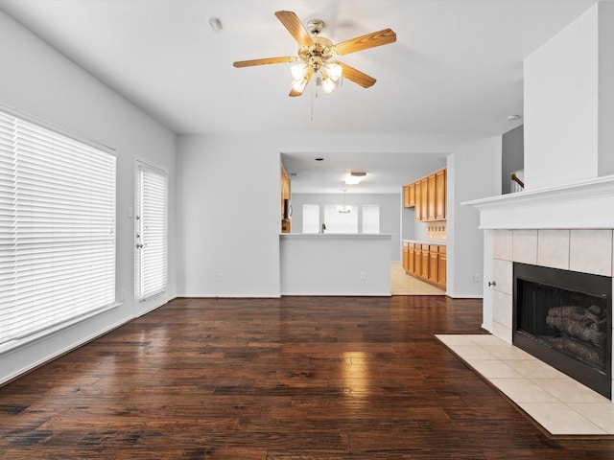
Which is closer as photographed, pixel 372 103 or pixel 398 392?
pixel 398 392

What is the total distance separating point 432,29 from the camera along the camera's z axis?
8.34ft

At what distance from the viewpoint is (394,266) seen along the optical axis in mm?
10398

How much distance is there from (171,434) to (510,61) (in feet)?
13.0

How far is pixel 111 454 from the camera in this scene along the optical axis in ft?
5.37

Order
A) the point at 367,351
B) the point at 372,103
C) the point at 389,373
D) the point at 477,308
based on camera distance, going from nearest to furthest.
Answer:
the point at 389,373, the point at 367,351, the point at 372,103, the point at 477,308

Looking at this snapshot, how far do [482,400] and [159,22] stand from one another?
11.6 feet

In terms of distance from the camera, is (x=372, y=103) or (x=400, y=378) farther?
(x=372, y=103)

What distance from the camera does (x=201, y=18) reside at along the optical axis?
7.97 ft

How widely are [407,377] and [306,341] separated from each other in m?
1.11

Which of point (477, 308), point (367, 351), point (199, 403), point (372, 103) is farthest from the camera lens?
point (477, 308)

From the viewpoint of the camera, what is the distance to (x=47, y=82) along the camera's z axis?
2.77 meters

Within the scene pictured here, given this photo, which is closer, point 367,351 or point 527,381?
point 527,381

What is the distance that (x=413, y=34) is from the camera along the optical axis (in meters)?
2.61

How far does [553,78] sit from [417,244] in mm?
5270

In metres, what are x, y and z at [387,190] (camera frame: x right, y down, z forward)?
(2.75, -1.36, 11.20)

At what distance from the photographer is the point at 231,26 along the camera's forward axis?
2.51 m

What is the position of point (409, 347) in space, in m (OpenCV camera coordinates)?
(0.97, 1.12, 3.11)

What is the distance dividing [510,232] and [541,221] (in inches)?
22.0

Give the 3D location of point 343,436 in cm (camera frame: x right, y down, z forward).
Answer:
(20, 112, 177)

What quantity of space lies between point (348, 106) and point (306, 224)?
8349 millimetres

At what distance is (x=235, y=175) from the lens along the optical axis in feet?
17.7

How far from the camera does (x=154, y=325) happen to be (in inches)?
152
